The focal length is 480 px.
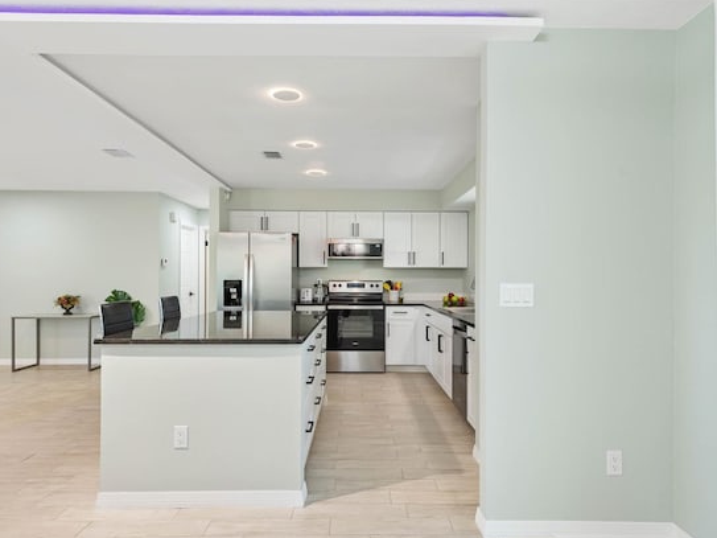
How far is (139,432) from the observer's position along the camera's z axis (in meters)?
2.58

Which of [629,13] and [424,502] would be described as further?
[424,502]

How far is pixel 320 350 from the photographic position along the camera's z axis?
3.82 meters

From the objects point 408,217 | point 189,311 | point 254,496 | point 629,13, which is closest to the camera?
point 629,13

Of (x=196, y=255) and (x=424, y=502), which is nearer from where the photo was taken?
(x=424, y=502)

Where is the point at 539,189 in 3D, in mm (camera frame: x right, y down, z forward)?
(871, -381, 2296)

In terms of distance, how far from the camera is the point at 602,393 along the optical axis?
228 centimetres

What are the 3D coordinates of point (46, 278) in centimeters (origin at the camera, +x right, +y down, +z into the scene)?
(-428, 13, 655)

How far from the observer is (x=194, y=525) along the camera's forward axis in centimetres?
237

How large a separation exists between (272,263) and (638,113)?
4.27 m

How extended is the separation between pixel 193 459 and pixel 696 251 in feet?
8.84

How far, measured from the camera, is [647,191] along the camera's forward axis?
2.30 metres

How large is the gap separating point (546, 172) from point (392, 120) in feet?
5.31

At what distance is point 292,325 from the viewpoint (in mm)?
3122

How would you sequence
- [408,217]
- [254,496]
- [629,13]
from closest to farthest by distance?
[629,13] < [254,496] < [408,217]

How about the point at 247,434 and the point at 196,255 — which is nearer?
the point at 247,434

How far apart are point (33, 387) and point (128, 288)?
5.75 feet

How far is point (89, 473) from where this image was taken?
298 cm

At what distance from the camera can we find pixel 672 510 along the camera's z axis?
2.25 metres

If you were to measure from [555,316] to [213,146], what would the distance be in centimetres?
333

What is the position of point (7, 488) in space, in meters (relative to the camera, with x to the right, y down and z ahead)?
(-2.07, 1.29, 2.79)

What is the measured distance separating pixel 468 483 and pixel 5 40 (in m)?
3.40

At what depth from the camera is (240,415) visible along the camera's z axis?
8.49ft
